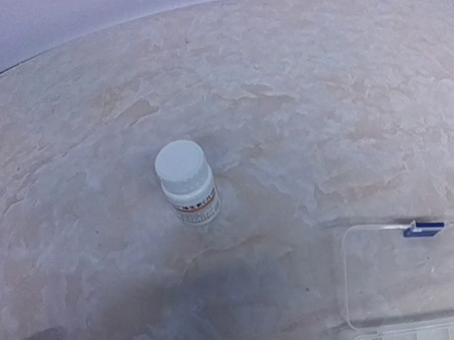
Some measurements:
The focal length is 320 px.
Operator: If the image is turned a quarter turn clockwise, does the white pill bottle seen at (183, 170) end up lower or higher than the blue latch?
Robot: higher
Operator: After rotating the image a quarter turn to the right, would the white pill bottle seen at (183, 170) sit below or above the blue latch?
Robot: above
Operator: If y grows downward from the top of the photo, does the blue latch have a smaller y than the white pill bottle seen at (183, 170)?
Robot: no
